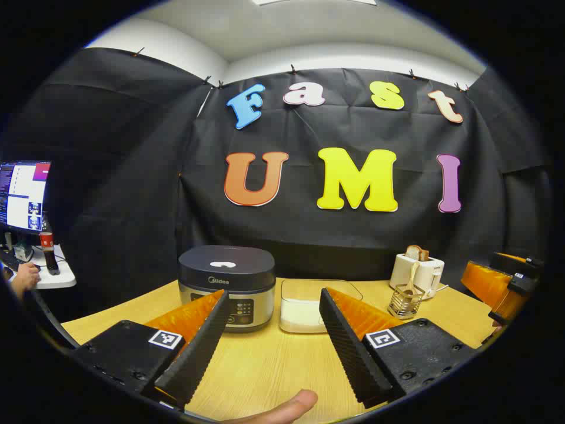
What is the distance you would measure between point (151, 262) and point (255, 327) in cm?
73.2

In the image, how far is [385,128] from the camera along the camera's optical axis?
63.5 centimetres

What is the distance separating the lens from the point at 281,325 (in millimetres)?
325

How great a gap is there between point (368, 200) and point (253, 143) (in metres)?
0.597

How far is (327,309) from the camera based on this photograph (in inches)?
4.69

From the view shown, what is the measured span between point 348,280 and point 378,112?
84.4 cm

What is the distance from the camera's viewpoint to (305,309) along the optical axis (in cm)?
32.0

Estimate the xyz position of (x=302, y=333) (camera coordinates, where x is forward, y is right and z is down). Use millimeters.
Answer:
(314, 43, 290)

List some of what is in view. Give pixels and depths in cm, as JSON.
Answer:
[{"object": "toaster", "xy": [422, 272], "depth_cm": 40.6}]

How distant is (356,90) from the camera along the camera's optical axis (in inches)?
26.47

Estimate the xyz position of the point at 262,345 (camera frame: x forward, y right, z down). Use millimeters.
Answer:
(262, -37, 284)

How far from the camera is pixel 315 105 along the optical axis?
2.461 feet

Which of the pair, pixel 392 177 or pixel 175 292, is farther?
pixel 392 177

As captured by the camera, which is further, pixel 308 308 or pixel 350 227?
pixel 350 227

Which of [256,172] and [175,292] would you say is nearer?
[175,292]

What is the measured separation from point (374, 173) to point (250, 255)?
1.855 feet

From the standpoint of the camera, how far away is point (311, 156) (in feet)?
2.431

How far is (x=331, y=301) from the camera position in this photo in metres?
0.119
